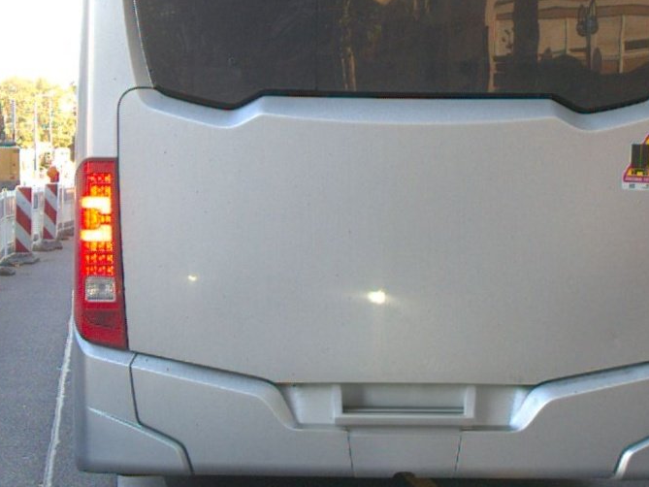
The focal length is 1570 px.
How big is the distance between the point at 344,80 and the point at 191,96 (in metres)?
0.67

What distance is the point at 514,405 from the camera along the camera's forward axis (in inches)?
233

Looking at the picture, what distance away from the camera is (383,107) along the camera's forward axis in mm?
5770

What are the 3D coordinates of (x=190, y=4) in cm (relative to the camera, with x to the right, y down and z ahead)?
(-49, -84, 573)

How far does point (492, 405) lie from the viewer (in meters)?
5.91

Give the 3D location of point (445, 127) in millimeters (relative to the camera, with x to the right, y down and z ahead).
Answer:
(450, -413, 5841)

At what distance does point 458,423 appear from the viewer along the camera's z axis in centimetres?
585

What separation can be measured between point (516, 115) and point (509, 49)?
25 centimetres

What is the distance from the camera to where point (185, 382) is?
581 centimetres

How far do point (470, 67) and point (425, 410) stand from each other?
47.8 inches

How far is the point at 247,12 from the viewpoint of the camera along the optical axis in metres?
5.78

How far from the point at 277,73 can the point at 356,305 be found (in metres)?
0.87

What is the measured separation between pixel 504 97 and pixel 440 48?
29 cm

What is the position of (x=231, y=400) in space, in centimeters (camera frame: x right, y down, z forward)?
(-35, 55, 582)

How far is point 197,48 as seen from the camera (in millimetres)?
5741

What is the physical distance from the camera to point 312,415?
5819 millimetres

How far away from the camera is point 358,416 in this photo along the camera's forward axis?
5773 millimetres

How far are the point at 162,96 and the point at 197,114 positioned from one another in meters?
0.14
